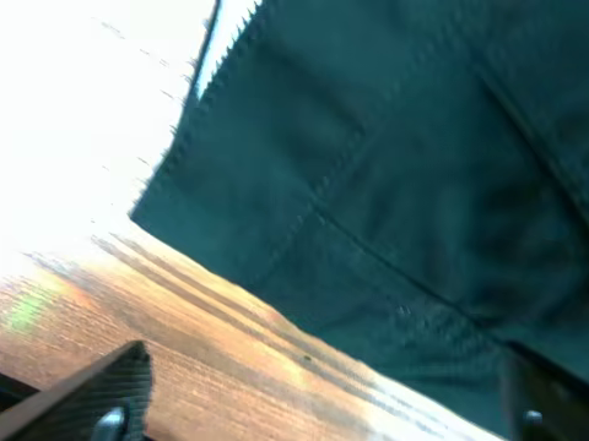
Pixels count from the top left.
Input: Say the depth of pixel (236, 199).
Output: 12.2 centimetres
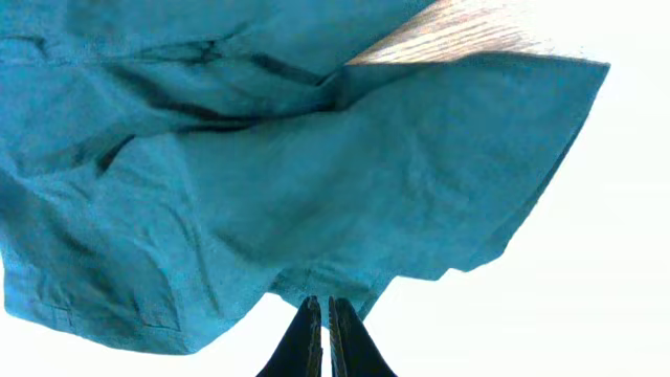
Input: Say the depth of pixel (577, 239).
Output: 18.2 centimetres
